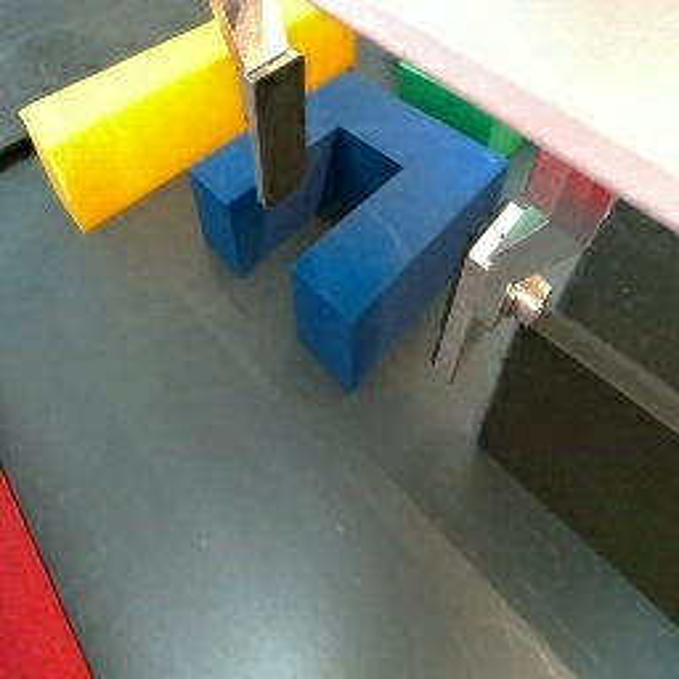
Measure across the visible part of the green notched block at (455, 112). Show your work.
Physical size ~ 7.1 cm
Edges: (398, 78), (514, 147)
Size in the image = sqrt((514 - 398)**2 + (147 - 78)**2) = 135 px
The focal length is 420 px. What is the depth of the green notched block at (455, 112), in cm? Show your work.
Depth = focal length * physical size / size in the image = 420 * 7.1 / 135 = 22.1 cm
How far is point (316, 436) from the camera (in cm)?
14.9
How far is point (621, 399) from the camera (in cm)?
9.7
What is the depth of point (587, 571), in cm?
12.4
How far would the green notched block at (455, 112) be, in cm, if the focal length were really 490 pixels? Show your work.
Depth = focal length * physical size / size in the image = 490 * 7.1 / 135 = 25.8 cm
